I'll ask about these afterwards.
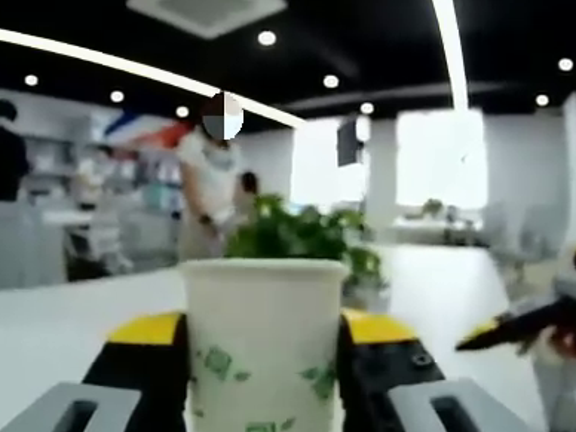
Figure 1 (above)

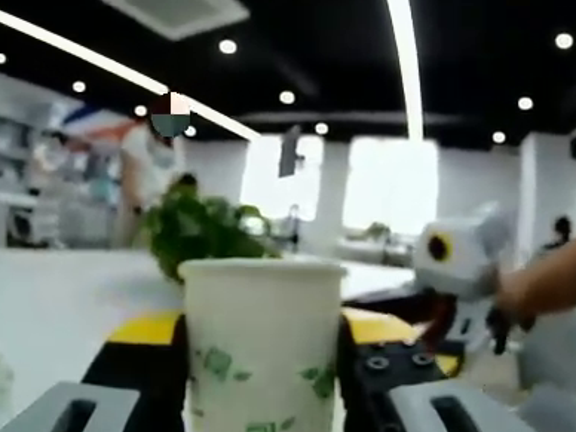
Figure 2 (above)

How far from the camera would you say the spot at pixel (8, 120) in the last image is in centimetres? That's 325.1 cm.
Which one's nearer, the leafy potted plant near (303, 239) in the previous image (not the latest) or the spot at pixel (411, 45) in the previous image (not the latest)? Looks like the leafy potted plant near (303, 239) in the previous image (not the latest).
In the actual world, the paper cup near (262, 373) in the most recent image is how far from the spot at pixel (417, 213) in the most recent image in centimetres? 547.5 cm
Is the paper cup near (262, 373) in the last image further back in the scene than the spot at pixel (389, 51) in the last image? No.
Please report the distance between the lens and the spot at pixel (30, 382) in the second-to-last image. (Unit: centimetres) Approximately 32.4 cm.
